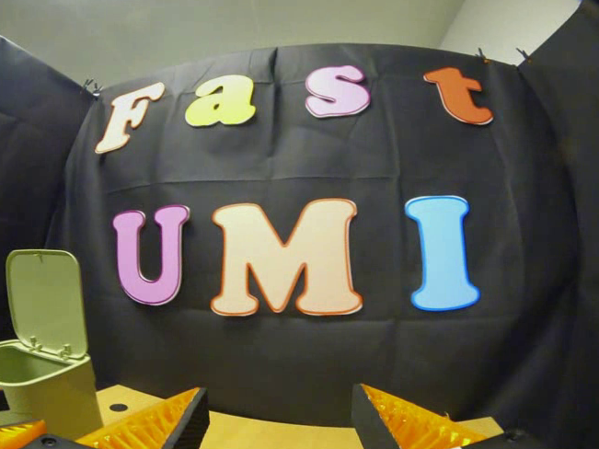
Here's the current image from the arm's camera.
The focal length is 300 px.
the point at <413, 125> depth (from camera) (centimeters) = 72
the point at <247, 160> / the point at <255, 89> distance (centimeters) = 30
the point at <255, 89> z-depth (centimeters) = 84
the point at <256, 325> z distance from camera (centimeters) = 66
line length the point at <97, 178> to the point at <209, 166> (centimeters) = 46
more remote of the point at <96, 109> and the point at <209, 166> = point at <96, 109>
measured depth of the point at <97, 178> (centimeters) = 85
